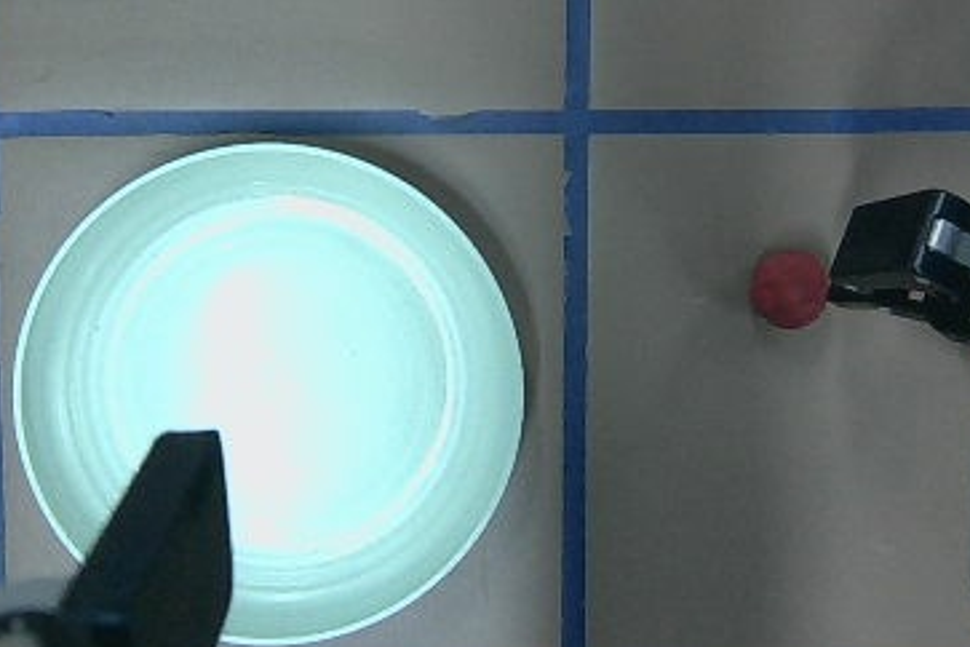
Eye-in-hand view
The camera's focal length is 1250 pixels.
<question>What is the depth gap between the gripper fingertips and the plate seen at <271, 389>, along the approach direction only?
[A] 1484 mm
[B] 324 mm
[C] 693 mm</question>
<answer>B</answer>
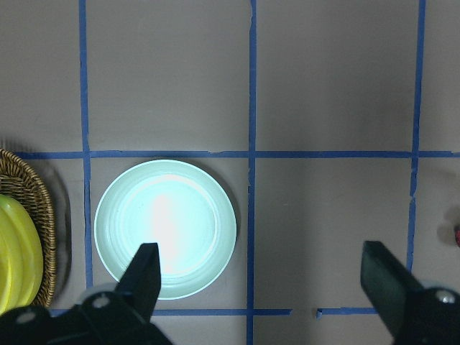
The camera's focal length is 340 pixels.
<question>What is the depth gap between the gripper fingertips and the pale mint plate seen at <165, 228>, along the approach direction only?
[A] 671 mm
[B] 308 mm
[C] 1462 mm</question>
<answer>B</answer>
